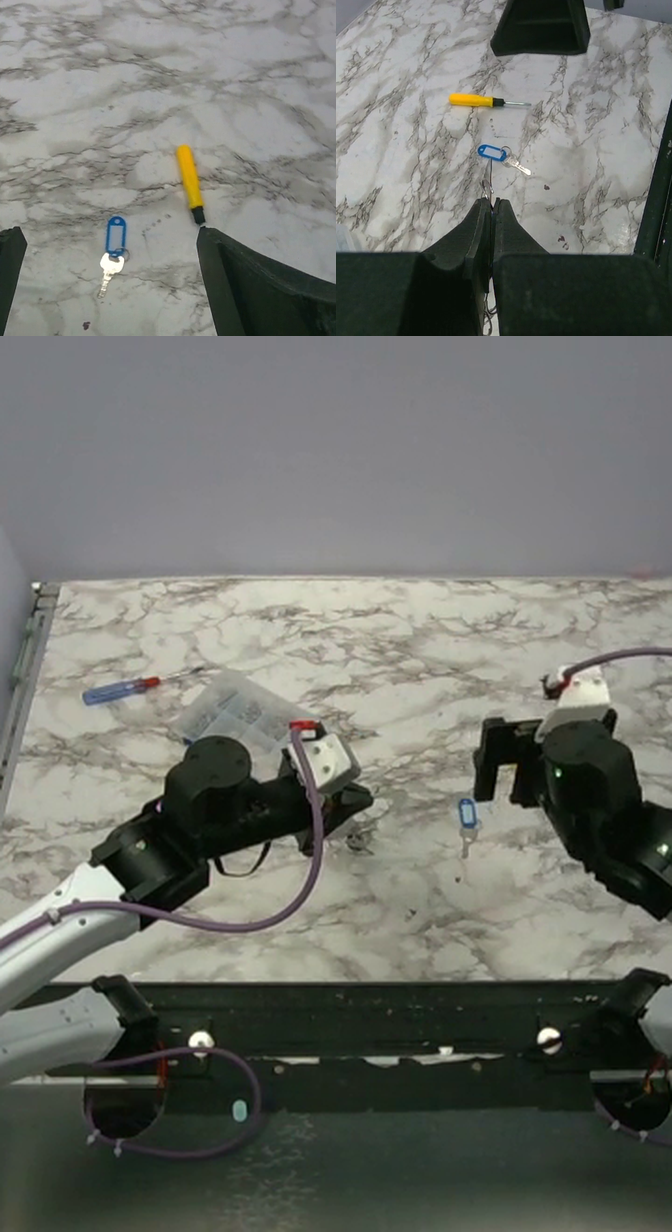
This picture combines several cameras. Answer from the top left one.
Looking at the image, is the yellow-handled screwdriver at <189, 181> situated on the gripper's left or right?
right

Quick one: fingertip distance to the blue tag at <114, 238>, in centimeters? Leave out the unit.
22.6

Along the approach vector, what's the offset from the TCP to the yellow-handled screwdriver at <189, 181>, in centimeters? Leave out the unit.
17.1

